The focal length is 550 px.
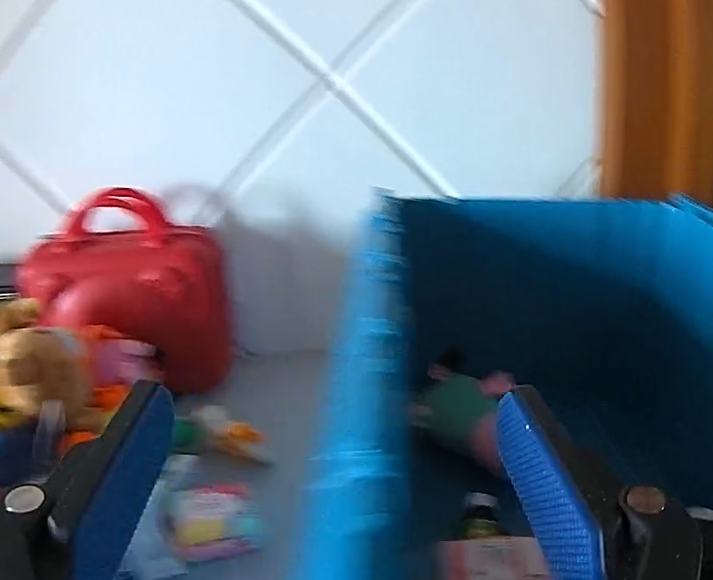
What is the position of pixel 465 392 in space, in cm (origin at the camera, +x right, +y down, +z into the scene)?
(12.5, 11.8, 61.4)

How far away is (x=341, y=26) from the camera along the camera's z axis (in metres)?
0.72

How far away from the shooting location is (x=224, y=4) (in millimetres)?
680

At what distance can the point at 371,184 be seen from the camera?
31.72 inches

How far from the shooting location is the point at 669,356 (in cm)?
58.0

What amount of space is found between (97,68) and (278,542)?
66.7 cm

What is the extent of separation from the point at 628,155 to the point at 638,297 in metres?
0.24

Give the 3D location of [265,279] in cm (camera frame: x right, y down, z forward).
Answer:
(-13.9, -1.5, 83.3)

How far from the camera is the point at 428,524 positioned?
1.687ft

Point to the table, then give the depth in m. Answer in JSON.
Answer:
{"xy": [284, 411], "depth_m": 0.718}

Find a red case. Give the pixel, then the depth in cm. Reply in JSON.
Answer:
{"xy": [146, 300], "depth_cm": 64.4}

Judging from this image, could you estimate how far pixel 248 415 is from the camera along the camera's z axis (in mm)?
704

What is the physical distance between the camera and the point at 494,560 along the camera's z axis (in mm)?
364

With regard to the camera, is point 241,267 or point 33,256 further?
point 241,267

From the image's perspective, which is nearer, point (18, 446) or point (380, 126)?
point (18, 446)

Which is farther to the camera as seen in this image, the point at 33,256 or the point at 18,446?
the point at 33,256

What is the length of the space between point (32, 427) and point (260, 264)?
44.3cm

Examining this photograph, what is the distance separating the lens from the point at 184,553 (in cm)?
44.8

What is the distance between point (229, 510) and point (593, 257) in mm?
497
